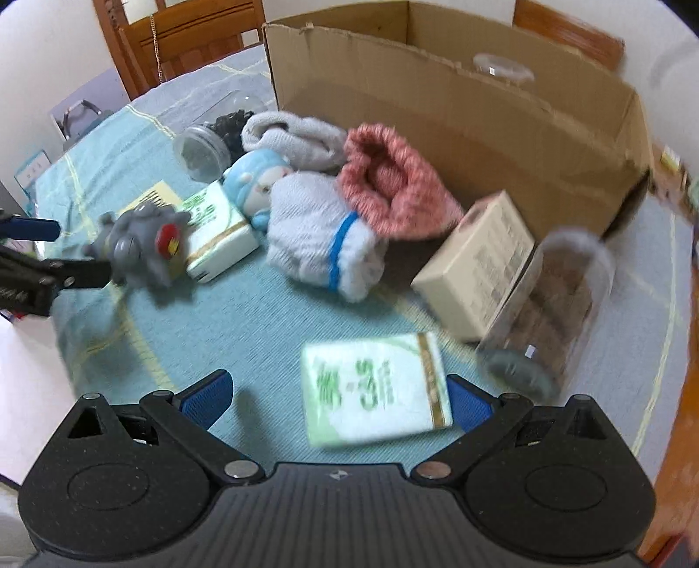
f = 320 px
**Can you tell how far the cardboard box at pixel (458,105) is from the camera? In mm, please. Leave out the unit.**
144

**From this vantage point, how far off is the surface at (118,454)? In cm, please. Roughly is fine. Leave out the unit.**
5

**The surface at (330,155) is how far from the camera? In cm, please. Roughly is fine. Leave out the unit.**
22

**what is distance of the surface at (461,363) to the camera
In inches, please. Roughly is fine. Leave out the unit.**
6

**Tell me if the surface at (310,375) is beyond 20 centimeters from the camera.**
no

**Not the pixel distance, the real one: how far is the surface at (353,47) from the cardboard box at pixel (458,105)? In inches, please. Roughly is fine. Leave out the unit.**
3

